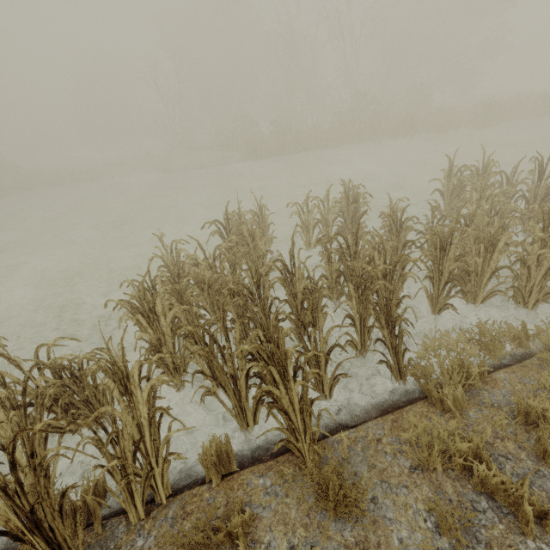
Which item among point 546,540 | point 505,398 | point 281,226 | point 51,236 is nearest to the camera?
point 546,540

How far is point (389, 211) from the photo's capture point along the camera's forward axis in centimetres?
669

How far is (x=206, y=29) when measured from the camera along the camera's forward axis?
3500 centimetres

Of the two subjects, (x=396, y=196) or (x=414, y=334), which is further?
(x=396, y=196)

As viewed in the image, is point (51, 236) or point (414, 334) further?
point (51, 236)

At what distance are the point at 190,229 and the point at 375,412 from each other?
33.2 feet

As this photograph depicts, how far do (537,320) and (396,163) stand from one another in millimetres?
13576

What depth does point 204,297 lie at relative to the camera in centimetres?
465

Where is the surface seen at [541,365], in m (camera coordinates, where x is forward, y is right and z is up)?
(3.50, 3.40, -1.16)

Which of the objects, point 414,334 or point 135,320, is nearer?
point 135,320

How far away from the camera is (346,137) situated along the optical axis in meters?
24.4

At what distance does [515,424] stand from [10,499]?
14.8 feet

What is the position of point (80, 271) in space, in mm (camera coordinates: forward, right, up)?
(9648, -6829, 106)

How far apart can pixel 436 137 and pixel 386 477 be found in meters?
24.5

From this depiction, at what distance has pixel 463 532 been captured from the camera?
2.23 metres

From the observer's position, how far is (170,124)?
31.1 m

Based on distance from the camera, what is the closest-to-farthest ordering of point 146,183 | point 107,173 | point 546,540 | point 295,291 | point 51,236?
point 546,540
point 295,291
point 51,236
point 146,183
point 107,173

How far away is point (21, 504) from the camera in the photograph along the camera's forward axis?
2.04 metres

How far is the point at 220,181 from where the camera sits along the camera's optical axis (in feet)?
62.2

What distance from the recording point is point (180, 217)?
43.5 feet

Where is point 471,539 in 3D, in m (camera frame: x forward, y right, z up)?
(2.19, 1.56, -2.11)
